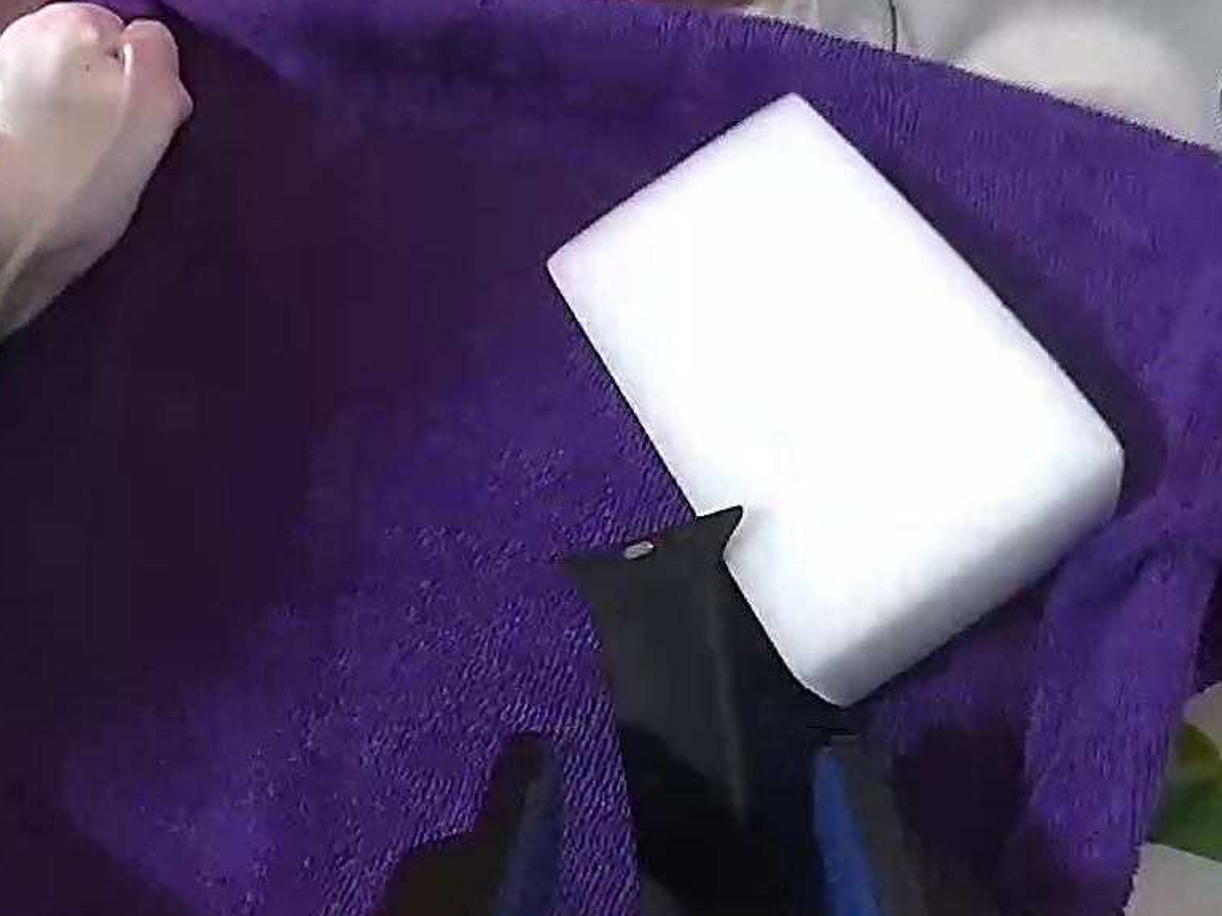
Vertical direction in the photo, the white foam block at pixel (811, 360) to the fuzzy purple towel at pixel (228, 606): down.
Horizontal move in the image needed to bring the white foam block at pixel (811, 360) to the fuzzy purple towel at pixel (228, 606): left.
